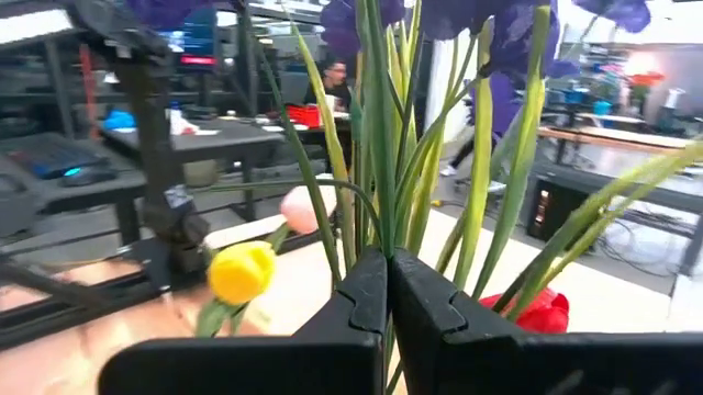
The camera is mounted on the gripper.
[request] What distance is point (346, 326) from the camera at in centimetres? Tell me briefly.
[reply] In this image, the depth of point (346, 326) is roughly 6 cm.
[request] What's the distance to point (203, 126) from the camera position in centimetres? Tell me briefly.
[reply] Looking through the camera, point (203, 126) is about 131 cm away.
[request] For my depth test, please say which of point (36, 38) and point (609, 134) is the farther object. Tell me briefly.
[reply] Of point (36, 38) and point (609, 134), the one farther from the camera is point (609, 134).
